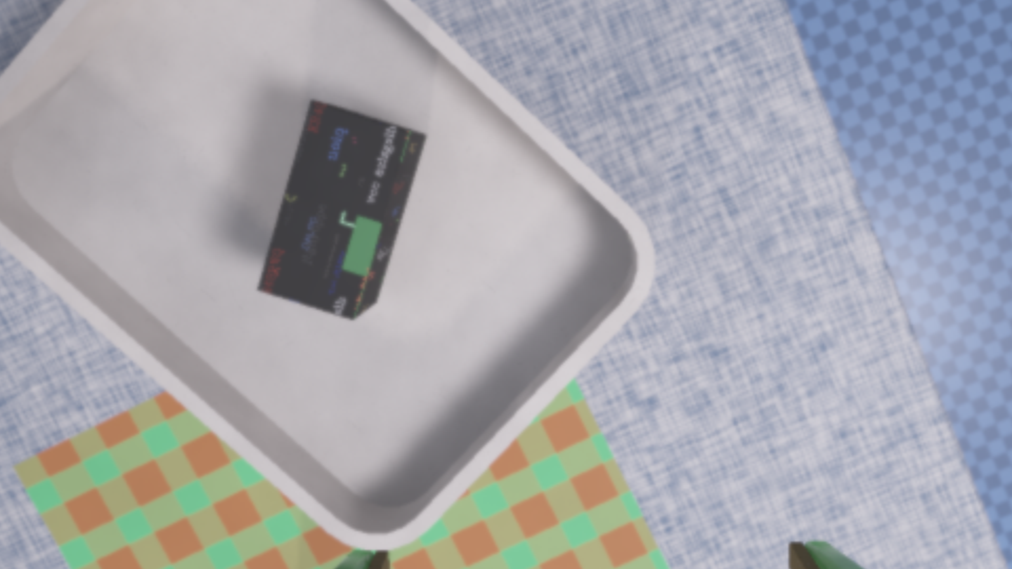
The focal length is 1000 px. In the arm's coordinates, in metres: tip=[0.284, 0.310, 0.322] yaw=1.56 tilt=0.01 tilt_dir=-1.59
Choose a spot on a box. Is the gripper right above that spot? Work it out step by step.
Box: pixel (340, 211)
Where the gripper would land: (572, 310)
Gap right in the picture ≈ -0.080 m
Gap up in the picture ≈ 0.044 m
Picture right, in the arm's axes = (cos(yaw), sin(yaw)) = (cos(1.56), sin(1.56)) = (0.011, 1.000)
Picture up, in the arm's axes = (-sin(yaw), cos(yaw)) = (-1.000, 0.011)
Move = gap right · picture right + gap up · picture up = -0.080 · (0.011, 1.000) + 0.044 · (-1.000, 0.011) = (-0.045, -0.080) m
Target = tip + move = (0.284, 0.310) + (-0.045, -0.080) = (0.239, 0.230) m
Distance to move = √((-0.045)² + (-0.080)²) = 0.092 m
Lined up (within 0.02 m)? 0.092 ≥ 0.02, so no
